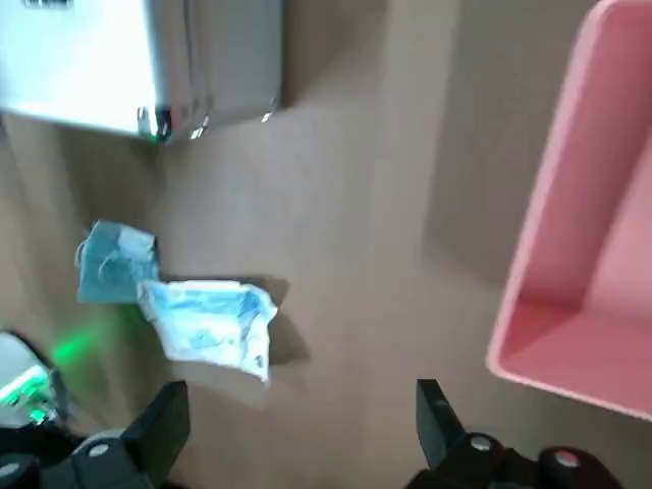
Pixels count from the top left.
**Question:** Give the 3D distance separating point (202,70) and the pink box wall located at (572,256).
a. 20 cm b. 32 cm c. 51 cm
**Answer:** b. 32 cm

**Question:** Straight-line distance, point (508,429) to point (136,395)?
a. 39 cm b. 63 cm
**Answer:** b. 63 cm

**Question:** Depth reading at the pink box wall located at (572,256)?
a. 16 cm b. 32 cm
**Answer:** b. 32 cm

